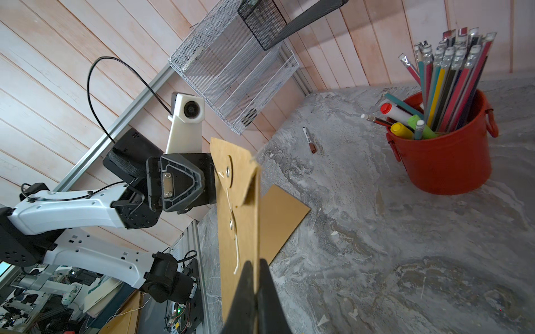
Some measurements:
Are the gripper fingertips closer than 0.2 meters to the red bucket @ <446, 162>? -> No
